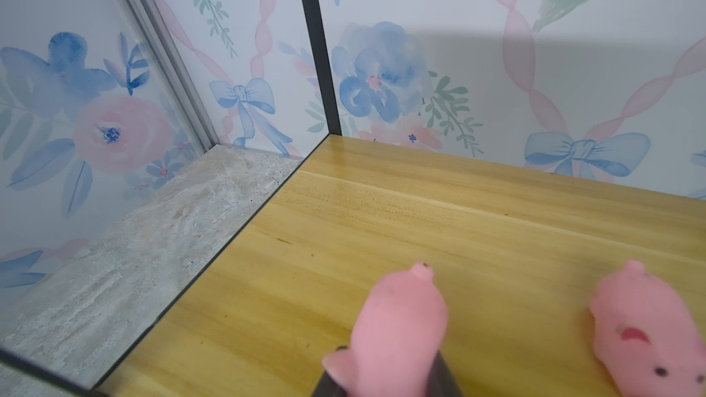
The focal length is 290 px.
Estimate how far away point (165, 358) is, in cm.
12.4
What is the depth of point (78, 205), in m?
0.45
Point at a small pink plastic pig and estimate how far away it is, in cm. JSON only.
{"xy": [657, 358], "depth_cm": 9.4}
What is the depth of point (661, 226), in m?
0.16
